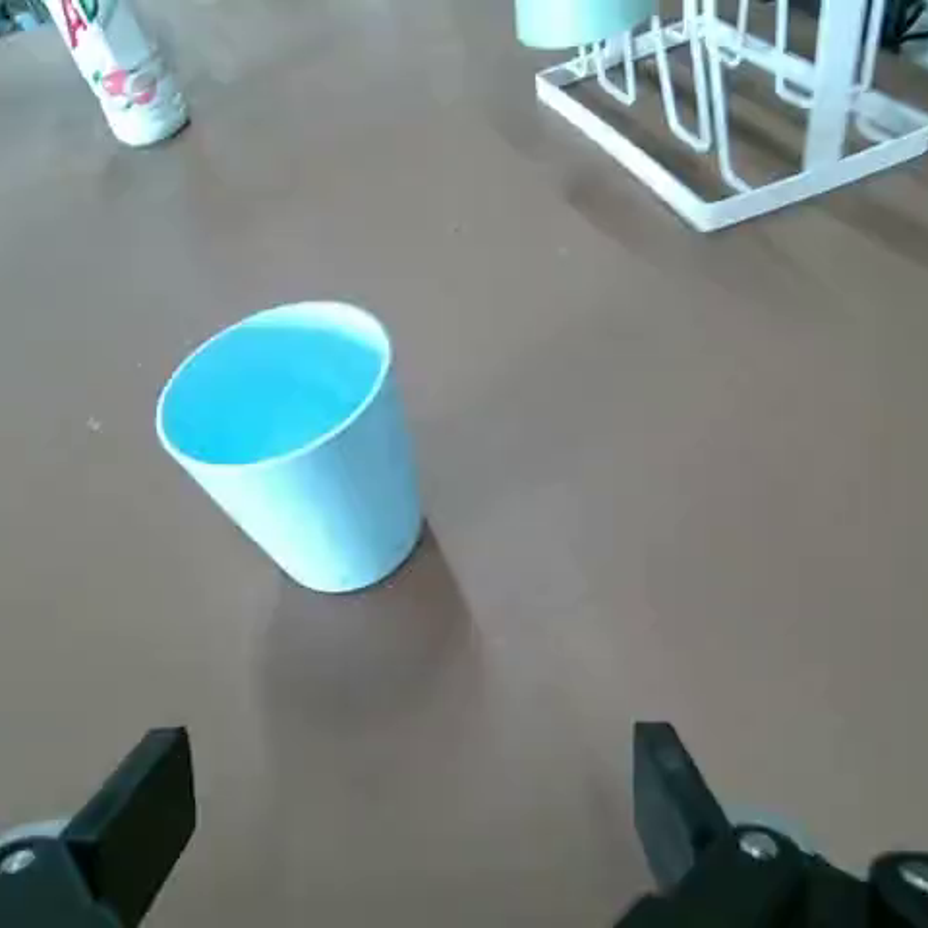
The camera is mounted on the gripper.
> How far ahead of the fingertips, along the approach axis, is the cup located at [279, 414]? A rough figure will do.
13 cm forward.
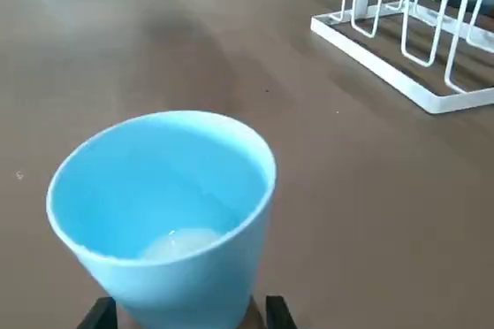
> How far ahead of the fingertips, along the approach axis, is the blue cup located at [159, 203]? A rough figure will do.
1 cm forward.
